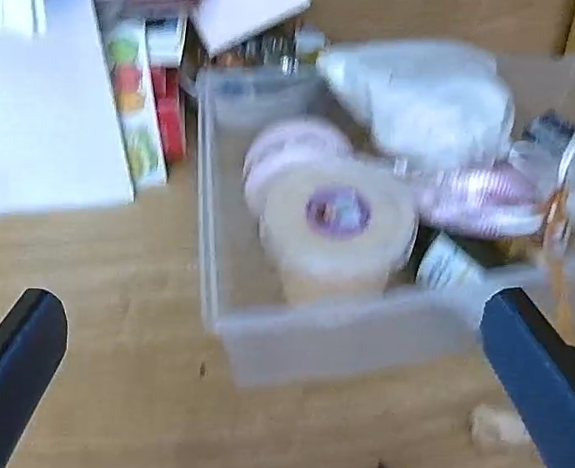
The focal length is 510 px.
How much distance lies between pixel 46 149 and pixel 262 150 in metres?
0.132

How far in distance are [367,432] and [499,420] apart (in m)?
0.059

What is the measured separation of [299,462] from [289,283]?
8.1cm

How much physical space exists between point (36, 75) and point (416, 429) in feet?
0.847

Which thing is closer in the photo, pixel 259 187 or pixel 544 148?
pixel 259 187

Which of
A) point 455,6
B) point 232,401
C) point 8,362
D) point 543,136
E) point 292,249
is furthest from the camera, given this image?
point 455,6

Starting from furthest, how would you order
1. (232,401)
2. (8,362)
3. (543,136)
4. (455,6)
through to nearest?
(455,6) → (543,136) → (232,401) → (8,362)

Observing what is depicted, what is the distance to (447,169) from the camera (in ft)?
0.749

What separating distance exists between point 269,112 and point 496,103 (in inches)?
5.34

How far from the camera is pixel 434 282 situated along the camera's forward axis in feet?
0.801

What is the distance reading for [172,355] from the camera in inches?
9.63

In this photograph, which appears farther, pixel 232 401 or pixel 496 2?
pixel 496 2

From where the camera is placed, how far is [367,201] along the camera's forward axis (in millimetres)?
226

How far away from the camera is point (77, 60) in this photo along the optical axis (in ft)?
0.778

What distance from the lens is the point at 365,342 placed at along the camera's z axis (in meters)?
0.205

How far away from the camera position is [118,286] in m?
0.270

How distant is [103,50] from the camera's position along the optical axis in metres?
0.238

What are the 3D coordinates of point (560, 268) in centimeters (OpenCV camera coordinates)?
(10.9, 1.7, 18.5)

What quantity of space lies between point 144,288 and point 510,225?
19.0 cm

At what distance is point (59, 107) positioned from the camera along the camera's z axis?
0.257 m

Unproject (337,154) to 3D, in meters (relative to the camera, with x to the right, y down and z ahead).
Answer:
(0.024, -0.038, 0.244)

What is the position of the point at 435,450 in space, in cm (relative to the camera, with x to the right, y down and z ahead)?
(6.6, 10.1, 21.3)

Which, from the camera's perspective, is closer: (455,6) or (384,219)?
(384,219)
